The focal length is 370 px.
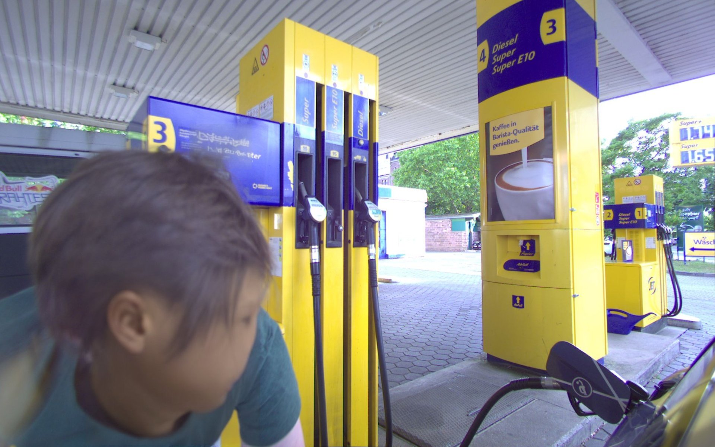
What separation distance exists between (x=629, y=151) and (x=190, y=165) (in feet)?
94.7

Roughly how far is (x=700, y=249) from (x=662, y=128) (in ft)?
25.7

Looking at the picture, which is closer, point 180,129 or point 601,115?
point 180,129

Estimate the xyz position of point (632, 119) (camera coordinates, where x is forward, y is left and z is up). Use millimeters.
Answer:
(23229, -17587, 6054)

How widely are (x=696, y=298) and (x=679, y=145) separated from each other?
10.8m

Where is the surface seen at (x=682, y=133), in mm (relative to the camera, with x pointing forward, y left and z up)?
(16534, -14727, 3707)

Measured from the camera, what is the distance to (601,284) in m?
5.44

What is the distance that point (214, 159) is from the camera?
1.25 metres

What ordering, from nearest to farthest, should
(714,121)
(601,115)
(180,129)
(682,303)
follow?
(180,129)
(601,115)
(682,303)
(714,121)

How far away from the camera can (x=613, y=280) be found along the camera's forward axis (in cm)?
529

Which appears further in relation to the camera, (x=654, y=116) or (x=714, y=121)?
(x=654, y=116)

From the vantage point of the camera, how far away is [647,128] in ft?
73.8

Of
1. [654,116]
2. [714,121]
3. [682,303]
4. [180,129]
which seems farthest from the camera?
[654,116]

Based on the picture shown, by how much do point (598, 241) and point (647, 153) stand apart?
24.9 meters

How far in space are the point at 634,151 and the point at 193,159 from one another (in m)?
32.2

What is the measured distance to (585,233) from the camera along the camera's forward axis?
3412 mm

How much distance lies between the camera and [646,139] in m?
24.4

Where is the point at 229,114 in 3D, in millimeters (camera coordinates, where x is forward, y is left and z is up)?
(1291, 429, 353)

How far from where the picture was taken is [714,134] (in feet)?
52.6

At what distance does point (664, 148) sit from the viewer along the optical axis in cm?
2516

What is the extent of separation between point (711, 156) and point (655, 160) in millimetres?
6230

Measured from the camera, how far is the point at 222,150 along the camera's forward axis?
127 centimetres

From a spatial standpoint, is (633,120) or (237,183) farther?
(633,120)
